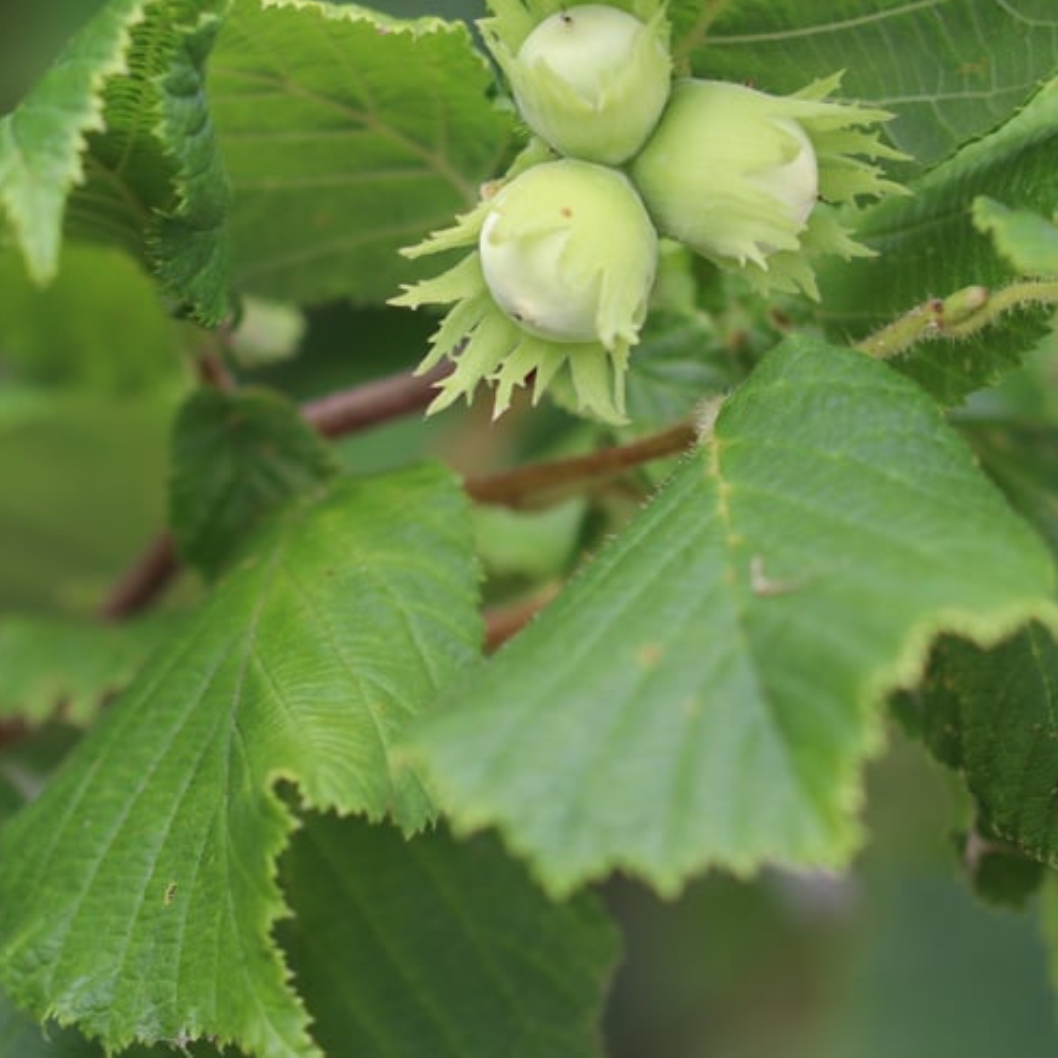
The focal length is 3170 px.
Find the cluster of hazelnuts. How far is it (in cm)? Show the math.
Location: (628, 192)
Endpoints: (425, 360), (834, 80)
Apparent span = √((834 − 425)² + (360 − 80)²) = 496 px
Physical span ≈ 4.0 cm
Distance = focal length × physical span ÷ apparent span = 3170 × 4.0 ÷ 496 = 25.6 cm
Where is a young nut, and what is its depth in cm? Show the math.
Location: (569, 253)
Endpoints: (522, 171), (623, 347)
Apparent span = √((623 − 522)² + (347 − 171)²) = 203 px
Physical span ≈ 1.6 cm
Distance = focal length × physical span ÷ apparent span = 3170 × 1.6 ÷ 203 = 25.0 cm
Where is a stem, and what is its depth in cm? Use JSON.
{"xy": [164, 546], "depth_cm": 32.2}
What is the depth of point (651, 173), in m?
0.260
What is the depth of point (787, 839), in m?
0.218
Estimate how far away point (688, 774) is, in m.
0.223
